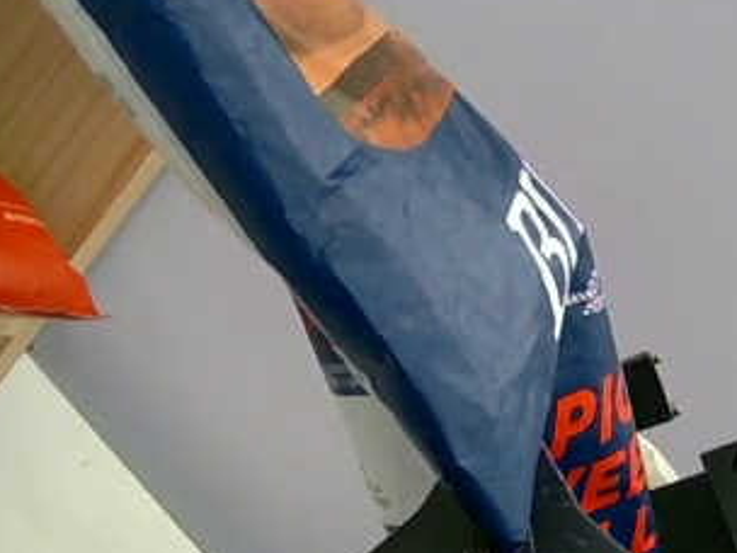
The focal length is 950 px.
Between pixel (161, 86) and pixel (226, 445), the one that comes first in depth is pixel (161, 86).
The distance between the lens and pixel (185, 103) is 3.1 inches.
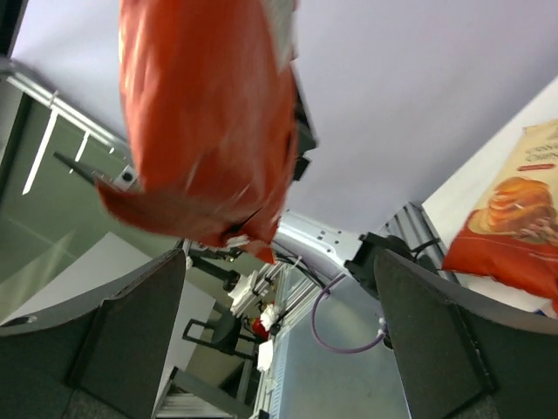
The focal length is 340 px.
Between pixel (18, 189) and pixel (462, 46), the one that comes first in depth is pixel (462, 46).
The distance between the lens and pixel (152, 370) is 4.4 inches.
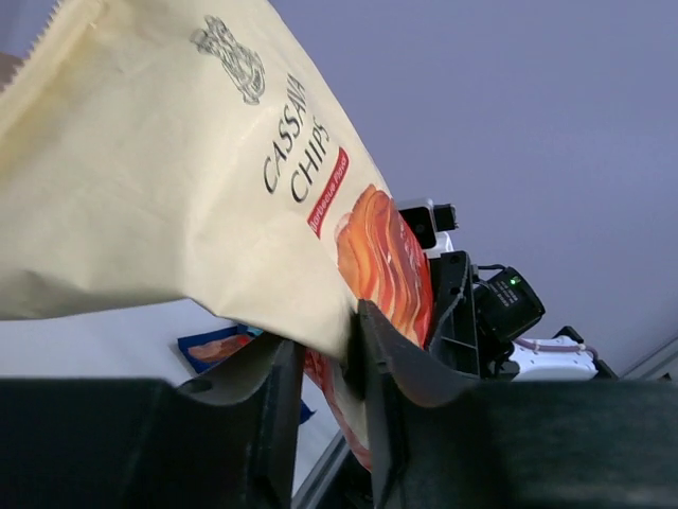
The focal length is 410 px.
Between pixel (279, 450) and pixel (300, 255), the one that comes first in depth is pixel (279, 450).
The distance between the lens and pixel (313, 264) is 4.9 inches.
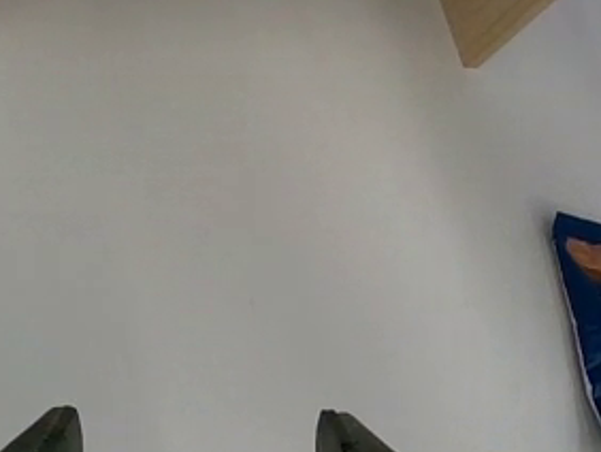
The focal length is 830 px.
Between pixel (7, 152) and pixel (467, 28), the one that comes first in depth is pixel (7, 152).
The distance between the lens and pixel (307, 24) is 24.1 inches.
